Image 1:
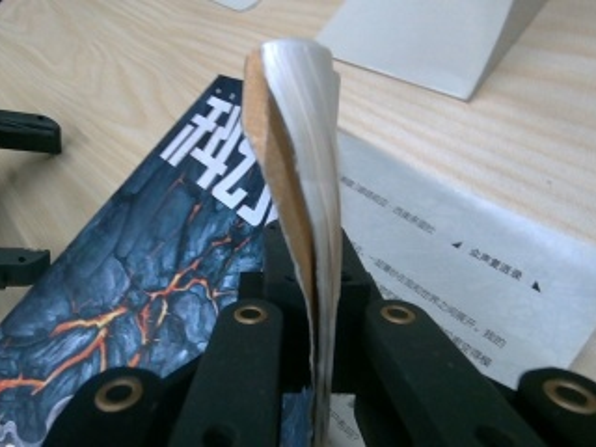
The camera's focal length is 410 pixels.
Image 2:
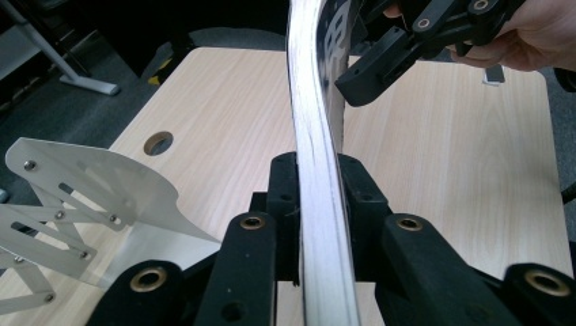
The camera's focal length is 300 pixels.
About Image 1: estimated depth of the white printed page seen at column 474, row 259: 142 millimetres.
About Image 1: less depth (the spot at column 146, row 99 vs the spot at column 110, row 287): The spot at column 110, row 287.
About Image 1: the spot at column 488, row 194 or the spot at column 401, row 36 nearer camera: The spot at column 488, row 194.
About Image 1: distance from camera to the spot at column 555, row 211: 141 millimetres.
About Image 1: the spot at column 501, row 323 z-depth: 132 millimetres.
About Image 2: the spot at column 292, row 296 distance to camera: 294 millimetres.
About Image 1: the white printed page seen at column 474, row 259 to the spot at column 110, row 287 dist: 145 millimetres.
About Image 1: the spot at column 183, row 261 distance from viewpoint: 169 millimetres.
